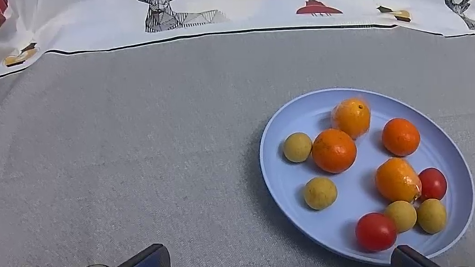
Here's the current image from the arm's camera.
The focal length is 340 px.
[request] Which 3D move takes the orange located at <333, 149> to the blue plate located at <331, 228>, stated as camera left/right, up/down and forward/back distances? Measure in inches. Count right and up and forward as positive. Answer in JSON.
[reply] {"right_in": -0.2, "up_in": -2.5, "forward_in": -0.7}
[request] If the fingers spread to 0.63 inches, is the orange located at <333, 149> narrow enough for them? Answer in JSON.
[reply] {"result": false}
